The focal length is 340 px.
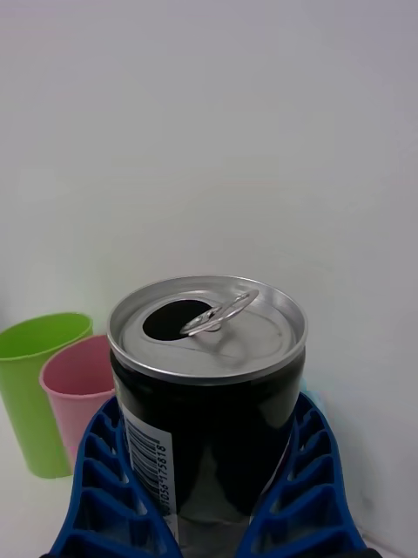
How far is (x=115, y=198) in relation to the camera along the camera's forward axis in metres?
0.517

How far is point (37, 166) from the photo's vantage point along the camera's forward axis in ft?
2.058

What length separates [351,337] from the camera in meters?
0.350

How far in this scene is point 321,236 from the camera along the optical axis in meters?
0.340

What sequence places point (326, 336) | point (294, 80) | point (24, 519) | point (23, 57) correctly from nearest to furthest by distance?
1. point (294, 80)
2. point (326, 336)
3. point (24, 519)
4. point (23, 57)

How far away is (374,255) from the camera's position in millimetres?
315

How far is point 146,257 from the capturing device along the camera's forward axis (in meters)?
0.511

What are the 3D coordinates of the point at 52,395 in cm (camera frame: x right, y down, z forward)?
(-17.4, 12.9, 38.7)

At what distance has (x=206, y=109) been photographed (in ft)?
1.247

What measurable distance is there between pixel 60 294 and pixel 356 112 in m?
0.636

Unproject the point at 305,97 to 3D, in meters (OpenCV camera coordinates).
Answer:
(0.092, -0.171, 0.314)

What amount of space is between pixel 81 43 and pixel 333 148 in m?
0.394

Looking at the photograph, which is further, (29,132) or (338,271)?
(29,132)

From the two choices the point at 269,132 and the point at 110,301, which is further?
the point at 110,301

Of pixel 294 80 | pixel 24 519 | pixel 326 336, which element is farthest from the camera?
pixel 24 519

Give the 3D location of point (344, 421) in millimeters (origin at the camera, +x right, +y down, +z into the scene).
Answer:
(157, 158, 383)

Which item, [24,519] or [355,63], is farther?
[24,519]

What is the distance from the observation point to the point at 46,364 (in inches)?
17.46

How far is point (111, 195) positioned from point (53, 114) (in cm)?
18.0

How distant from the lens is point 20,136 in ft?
2.085

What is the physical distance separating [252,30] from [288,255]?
0.224 meters

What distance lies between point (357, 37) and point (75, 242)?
518 millimetres

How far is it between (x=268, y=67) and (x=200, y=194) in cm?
15.1
